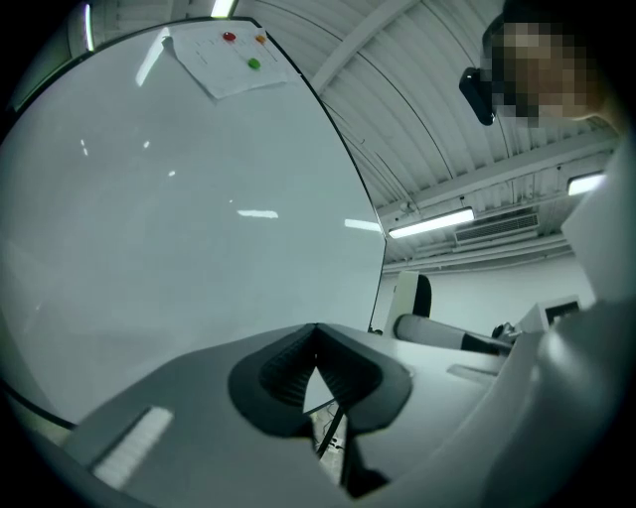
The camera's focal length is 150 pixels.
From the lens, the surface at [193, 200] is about 153 mm away.
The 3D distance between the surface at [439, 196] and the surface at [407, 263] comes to 1249 mm.
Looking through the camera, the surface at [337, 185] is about 413 mm away.
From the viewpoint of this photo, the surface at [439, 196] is 1301 mm away.
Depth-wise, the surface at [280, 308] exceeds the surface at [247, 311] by 51 mm.
